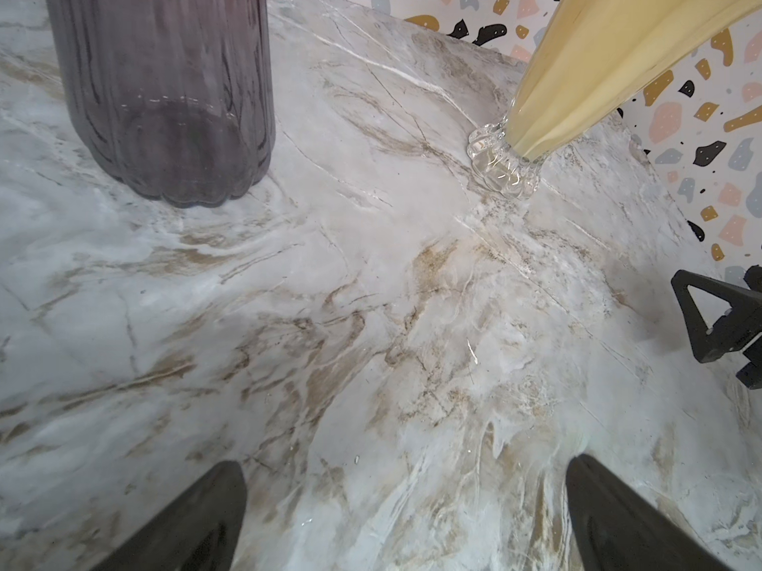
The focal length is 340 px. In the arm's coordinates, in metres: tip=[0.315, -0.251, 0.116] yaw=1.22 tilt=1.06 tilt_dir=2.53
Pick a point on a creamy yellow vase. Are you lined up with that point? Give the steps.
Creamy yellow vase: pixel (631, 21)
Going straight down, the gripper lands at: (321, 484)
Error right in the image ≈ 0.138 m
Error up in the image ≈ 0.249 m
Image right, in the arm's axes = (cos(yaw), sin(yaw)) = (cos(1.22), sin(1.22)) = (0.344, 0.939)
Image up, in the arm's axes = (-sin(yaw), cos(yaw)) = (-0.939, 0.344)
Move = error right × image right + error up × image up = 0.138 × (0.344, 0.939) + 0.249 × (-0.939, 0.344) = (-0.186, 0.215) m
Goal = tip + move = (0.315, -0.251) + (-0.186, 0.215) = (0.129, -0.036) m
Distance to move = √((-0.186)² + 0.215²) = 0.284 m
Lined up (within 0.02 m)? 0.284 ≥ 0.02, so no
